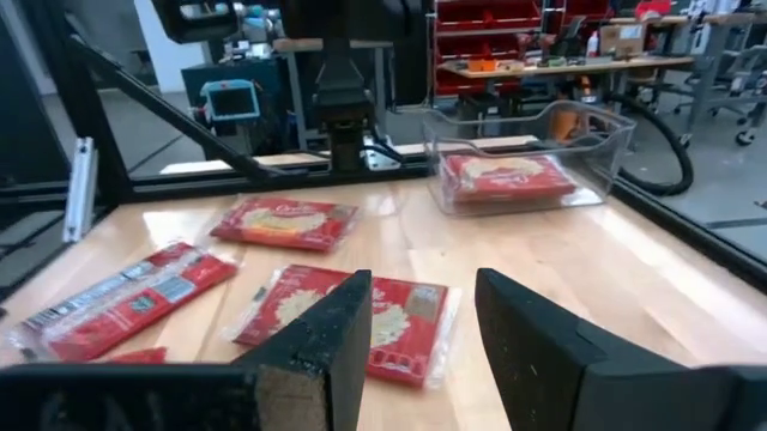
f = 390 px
1. In the end effector's frame, what's the up/down move from the current aim to the label-side bag @ column 78, row 328? [inches] Digits only. Positive means up.
-5.9
2. Say whether the popcorn bag @ column 278, row 222 is less than 40 in from the pincer tips.
yep
3. Suppose you drive the end effector forward by 10 in. Would you still come up short of the label-side bag @ column 78, row 328?
nope
4. Relative to the gripper, how far over to the left or right is the label-side bag @ column 78, row 328? [inches] Digits only. Use signs: + is left.
+10.8
